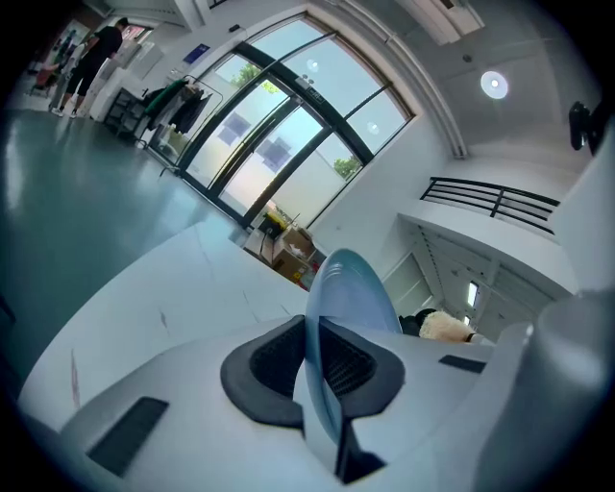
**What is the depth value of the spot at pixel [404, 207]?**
around 8.8 ft

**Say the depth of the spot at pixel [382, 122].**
around 7.4 ft

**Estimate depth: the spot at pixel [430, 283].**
around 12.8 ft

